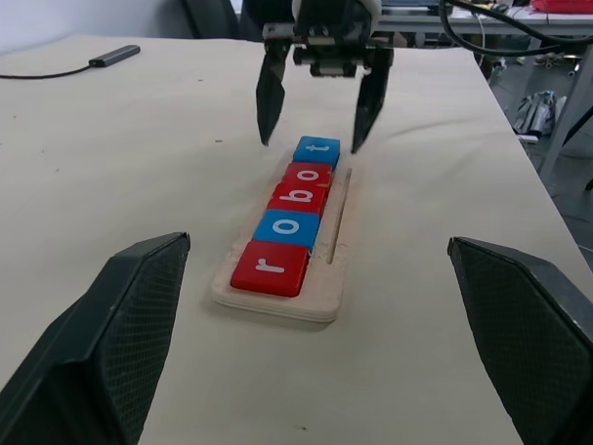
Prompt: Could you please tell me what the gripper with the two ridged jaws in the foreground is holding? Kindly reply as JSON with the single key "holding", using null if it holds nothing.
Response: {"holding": null}

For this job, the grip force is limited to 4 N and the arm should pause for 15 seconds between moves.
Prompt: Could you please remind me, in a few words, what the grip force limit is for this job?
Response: 4 N

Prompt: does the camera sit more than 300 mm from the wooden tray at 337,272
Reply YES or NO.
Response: NO

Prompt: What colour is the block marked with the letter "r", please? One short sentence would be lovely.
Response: The block marked "r" is red.

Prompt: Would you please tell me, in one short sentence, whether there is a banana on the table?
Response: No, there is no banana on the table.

